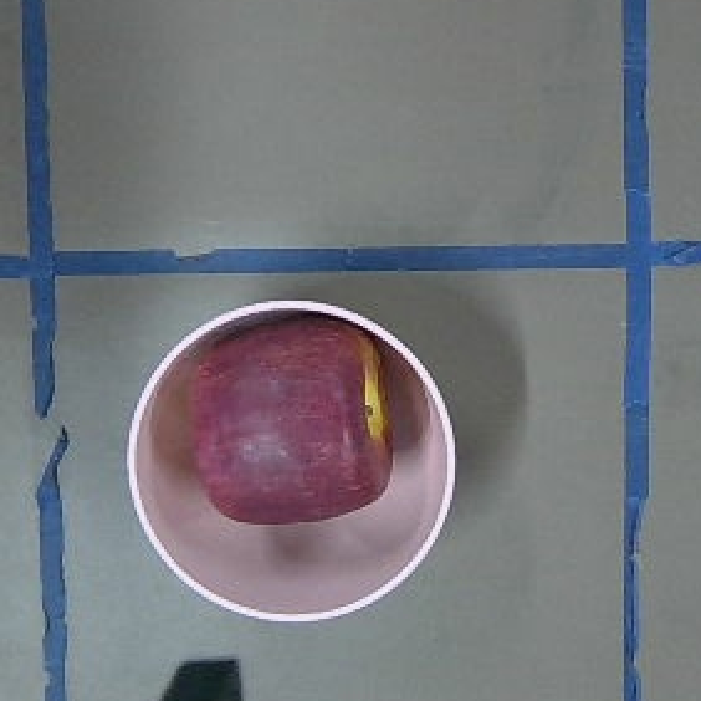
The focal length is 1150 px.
The width of the apple at pixel (289,391) is 0.07 m.
The real-world width of the bowl at pixel (306,570) is close to 0.12 m.
The estimated distance from the bowl at pixel (306,570) to the apple at pixel (289,391) is 0.08 m.
The camera sees the bowl at pixel (306,570) at a depth of 0.45 m.
The range from the camera to the apple at pixel (289,391) is 0.41 m.
